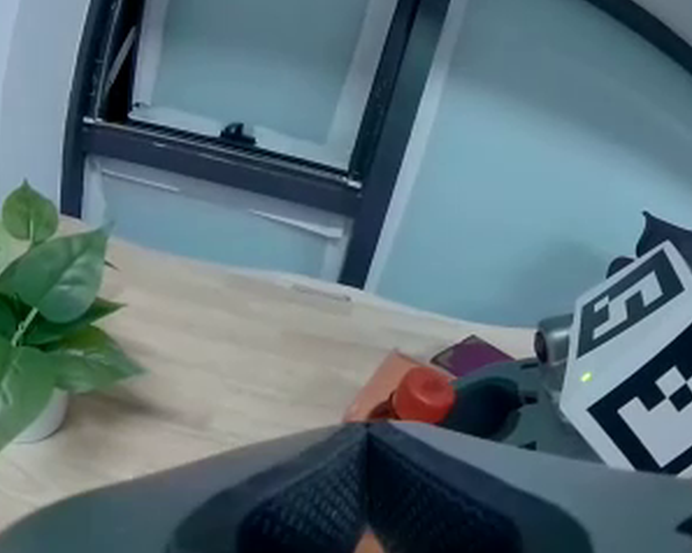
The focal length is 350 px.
[request] Report the depth value at pixel (238, 110). Measure in inches.
[reply] 40.5 inches.
[request] how far pixel (539, 191) from pixel (356, 187)
Measure in inches.
[reply] 23.8 inches.
[request] From the camera's point of view, how much farther is pixel (521, 228) than pixel (330, 342)? Measure in inches.
[reply] 20.8 inches.
